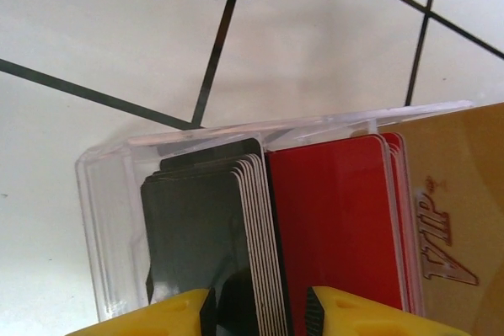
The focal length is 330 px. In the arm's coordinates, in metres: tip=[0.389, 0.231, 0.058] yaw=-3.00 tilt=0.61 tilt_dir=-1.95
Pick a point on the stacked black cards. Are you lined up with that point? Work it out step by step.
Stacked black cards: pixel (196, 230)
Spot straight below the gripper: (261, 305)
Error right in the image ≈ -0.016 m
Error up in the image ≈ 0.021 m
Image right, in the arm's axes = (cos(yaw), sin(yaw)) = (cos(-3.00), sin(-3.00)) = (-0.990, -0.141)
Image up, in the arm's axes = (-sin(yaw), cos(yaw)) = (0.141, -0.990)
Move = error right · image right + error up · image up = -0.016 · (-0.990, -0.141) + 0.021 · (0.141, -0.990) = (0.019, -0.019) m
New position = tip + move = (0.389, 0.231) + (0.019, -0.019) = (0.408, 0.212) m
Distance to move = √(0.019² + (-0.019)²) = 0.027 m
Lined up (within 0.02 m)? 0.027 ≥ 0.02, so no
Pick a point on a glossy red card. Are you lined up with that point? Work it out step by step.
Glossy red card: pixel (330, 221)
Spot straight below the gripper: (261, 305)
Error right in the image ≈ 0.019 m
Error up in the image ≈ 0.024 m
Image right, in the arm's axes = (cos(yaw), sin(yaw)) = (cos(-3.00), sin(-3.00)) = (-0.990, -0.141)
Image up, in the arm's axes = (-sin(yaw), cos(yaw)) = (0.141, -0.990)
Move = error right · image right + error up · image up = 0.019 · (-0.990, -0.141) + 0.024 · (0.141, -0.990) = (-0.015, -0.026) m
New position = tip + move = (0.389, 0.231) + (-0.015, -0.026) = (0.374, 0.205) m
Distance to move = √((-0.015)² + (-0.026)²) = 0.030 m
Lined up (within 0.02 m)? 0.030 ≥ 0.02, so no
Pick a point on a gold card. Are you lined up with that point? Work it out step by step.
Gold card: pixel (465, 230)
Spot straight below the gripper: (261, 305)
Error right in the image ≈ 0.055 m
Error up in the image ≈ 0.019 m
Image right, in the arm's axes = (cos(yaw), sin(yaw)) = (cos(-3.00), sin(-3.00)) = (-0.990, -0.141)
Image up, in the arm's axes = (-sin(yaw), cos(yaw)) = (0.141, -0.990)
Move = error right · image right + error up · image up = 0.055 · (-0.990, -0.141) + 0.019 · (0.141, -0.990) = (-0.052, -0.027) m
New position = tip + move = (0.389, 0.231) + (-0.052, -0.027) = (0.337, 0.204) m
Distance to move = √((-0.052)² + (-0.027)²) = 0.059 m
Lined up (within 0.02 m)? 0.059 ≥ 0.02, so no
